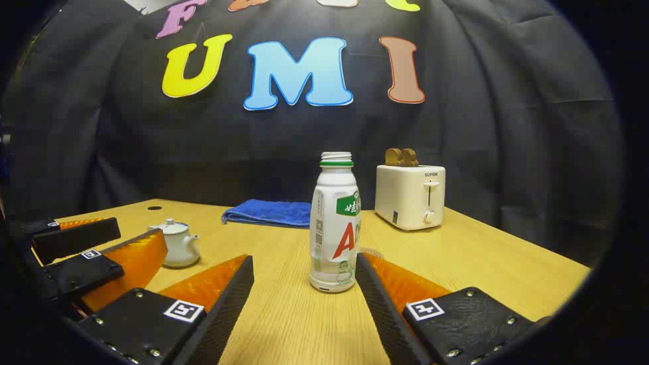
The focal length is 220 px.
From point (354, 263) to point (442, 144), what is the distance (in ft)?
2.007

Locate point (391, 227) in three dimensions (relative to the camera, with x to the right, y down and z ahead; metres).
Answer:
(0.164, 0.125, 0.485)

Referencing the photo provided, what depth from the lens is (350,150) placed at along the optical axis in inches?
24.90

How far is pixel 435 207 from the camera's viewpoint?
1.404 feet

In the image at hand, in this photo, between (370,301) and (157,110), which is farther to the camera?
(157,110)

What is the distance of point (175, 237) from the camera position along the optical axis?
0.760 ft

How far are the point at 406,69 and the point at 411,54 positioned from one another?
0.085 metres

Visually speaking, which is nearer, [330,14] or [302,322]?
[302,322]

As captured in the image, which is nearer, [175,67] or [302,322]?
[302,322]

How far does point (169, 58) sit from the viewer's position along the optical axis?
21.41 inches

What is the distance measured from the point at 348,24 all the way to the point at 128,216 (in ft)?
3.380

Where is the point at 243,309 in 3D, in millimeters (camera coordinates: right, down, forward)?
(-84, 164, 185)

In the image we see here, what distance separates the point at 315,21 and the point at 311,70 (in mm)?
263

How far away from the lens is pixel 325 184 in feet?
0.721

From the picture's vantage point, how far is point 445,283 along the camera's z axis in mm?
226

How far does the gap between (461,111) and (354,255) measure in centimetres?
70.8

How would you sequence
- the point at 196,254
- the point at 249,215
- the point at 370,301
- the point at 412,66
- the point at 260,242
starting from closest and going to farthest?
the point at 370,301
the point at 196,254
the point at 260,242
the point at 249,215
the point at 412,66

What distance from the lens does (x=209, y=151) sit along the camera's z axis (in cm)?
62.2

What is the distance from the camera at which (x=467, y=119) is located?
0.613 metres

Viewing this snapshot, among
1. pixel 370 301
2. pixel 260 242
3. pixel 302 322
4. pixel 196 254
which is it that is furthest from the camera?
pixel 260 242

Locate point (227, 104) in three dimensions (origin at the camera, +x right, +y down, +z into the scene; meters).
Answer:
(-0.315, -0.288, 0.593)

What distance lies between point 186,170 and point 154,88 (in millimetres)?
421

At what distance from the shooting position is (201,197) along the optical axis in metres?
0.659
